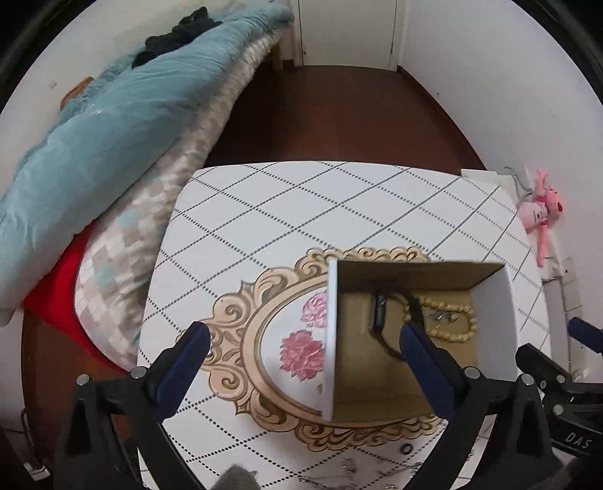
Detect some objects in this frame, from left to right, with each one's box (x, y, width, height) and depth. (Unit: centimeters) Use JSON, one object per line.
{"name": "checkered mattress", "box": [74, 31, 208, 339], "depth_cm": 24.2}
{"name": "white cardboard box", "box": [321, 259, 199, 163], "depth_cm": 18.0}

